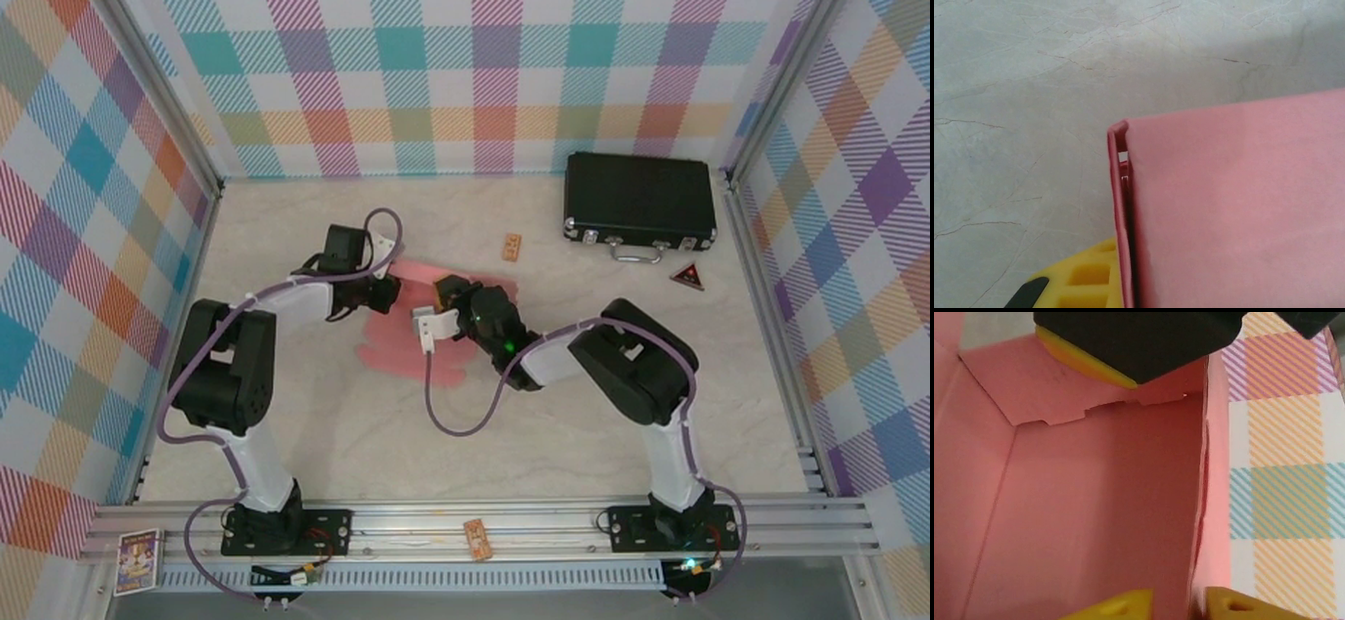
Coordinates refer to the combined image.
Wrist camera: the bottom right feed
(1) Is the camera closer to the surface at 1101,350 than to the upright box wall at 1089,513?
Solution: Yep.
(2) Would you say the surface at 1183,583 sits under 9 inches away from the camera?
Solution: Yep.
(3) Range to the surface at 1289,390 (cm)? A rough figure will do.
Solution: Its depth is about 46 centimetres.
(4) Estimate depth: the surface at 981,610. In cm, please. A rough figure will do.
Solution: Approximately 15 centimetres.
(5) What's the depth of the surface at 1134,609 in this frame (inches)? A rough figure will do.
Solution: The depth is 3 inches.
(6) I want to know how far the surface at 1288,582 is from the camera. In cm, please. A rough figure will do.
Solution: I'd say 42 centimetres.
